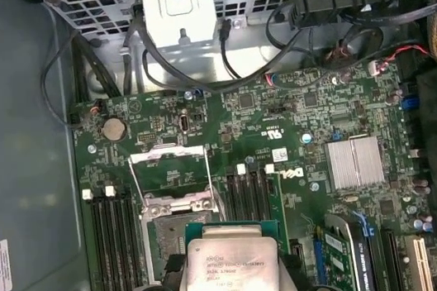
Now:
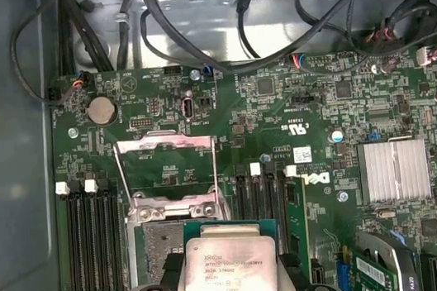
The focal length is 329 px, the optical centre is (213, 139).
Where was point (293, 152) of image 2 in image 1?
[272, 153]
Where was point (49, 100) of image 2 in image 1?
[71, 123]
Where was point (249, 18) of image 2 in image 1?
[230, 44]
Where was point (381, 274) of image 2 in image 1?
[340, 243]
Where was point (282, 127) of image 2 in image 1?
[261, 133]
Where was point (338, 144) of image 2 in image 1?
[308, 144]
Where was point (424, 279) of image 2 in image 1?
[384, 249]
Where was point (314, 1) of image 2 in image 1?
[282, 27]
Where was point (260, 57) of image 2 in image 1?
[241, 77]
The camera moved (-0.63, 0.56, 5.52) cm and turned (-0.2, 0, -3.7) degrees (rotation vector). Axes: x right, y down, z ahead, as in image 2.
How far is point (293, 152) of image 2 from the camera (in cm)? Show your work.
In image 1: (272, 153)
Lens distortion: small
With the camera's turn undone = (272, 153) rotated by (0.2, 0, 3.7) degrees = (271, 156)
Shift in x = 271 − 293 = -22 px
Pixels from centre = 271 − 213 = 58 px
Depth = (focal length × move right − pixels from centre × move ahead) ÷ shift = (329 × (-0.63) − 58 × 5.52) ÷ (-22) = (-207.27 − 320.16) ÷ (-22) = -527.43 ÷ (-22) = 24.0 cm
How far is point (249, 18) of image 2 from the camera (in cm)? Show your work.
In image 1: (230, 44)
Lens distortion: small
With the camera's turn undone = (230, 44) rotated by (0.2, 0, 3.7) degrees = (236, 44)
Shift in y = 44 − 18 = 26 px
Pixels from centre = 44 − 139 = -95 px
Depth = (focal length × move down − pixels from centre × move ahead) ÷ shift = (329 × 0.56 − (-95) × 5.52) ÷ 26 = (184.24 − (-524.4)) ÷ 26 = 708.64 ÷ 26 = 27.3 cm
